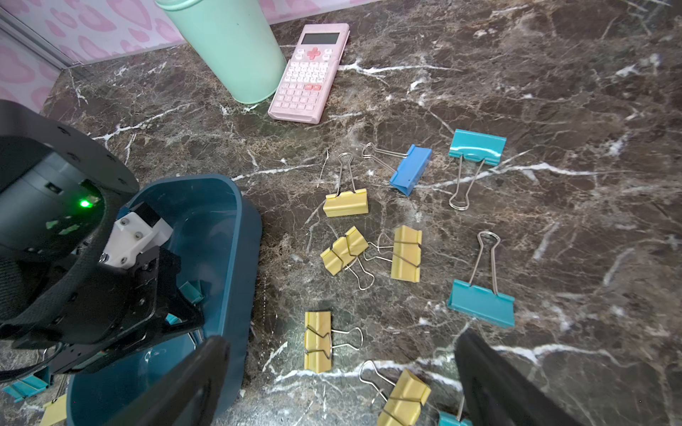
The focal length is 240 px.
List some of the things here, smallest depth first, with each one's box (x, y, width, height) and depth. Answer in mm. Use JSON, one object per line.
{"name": "yellow binder clip", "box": [359, 361, 72, 65], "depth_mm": 206}
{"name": "blue binder clip", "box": [447, 231, 68, 97], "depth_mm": 212}
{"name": "yellow binder clip", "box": [304, 311, 60, 63], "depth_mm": 231}
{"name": "yellow binder clip", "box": [363, 225, 60, 58], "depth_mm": 239}
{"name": "yellow binder clip", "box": [320, 226, 55, 65], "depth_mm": 255}
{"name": "blue binder clip", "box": [449, 129, 58, 82], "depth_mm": 258}
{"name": "blue binder clip", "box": [362, 143, 70, 53], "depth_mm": 268}
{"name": "yellow binder clip", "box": [323, 152, 45, 65], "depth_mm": 273}
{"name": "mint green cup", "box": [155, 0, 131, 104], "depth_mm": 298}
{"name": "blue plastic bin", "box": [67, 175, 195, 251], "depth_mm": 320}
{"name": "pink calculator", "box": [268, 23, 82, 101], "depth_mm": 341}

